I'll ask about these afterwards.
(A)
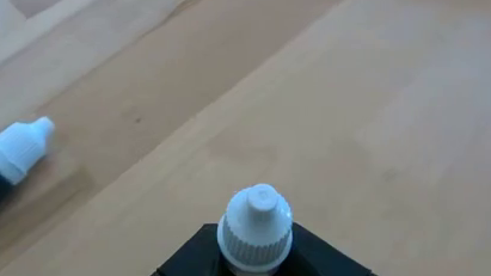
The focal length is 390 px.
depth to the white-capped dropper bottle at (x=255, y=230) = 8.7 centimeters
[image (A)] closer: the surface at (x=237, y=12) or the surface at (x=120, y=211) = the surface at (x=120, y=211)
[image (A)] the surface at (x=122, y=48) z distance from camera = 16.8 centimeters
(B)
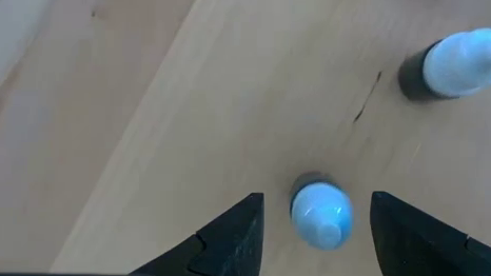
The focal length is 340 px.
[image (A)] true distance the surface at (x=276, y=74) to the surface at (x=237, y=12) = 3.9 centimeters
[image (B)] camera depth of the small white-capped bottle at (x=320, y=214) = 9.3 centimeters
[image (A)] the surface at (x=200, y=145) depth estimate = 14.6 centimeters
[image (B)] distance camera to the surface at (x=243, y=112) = 13.0 centimeters
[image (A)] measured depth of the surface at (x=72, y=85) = 15.6 centimeters
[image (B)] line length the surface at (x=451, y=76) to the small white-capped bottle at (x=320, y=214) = 5.4 centimeters
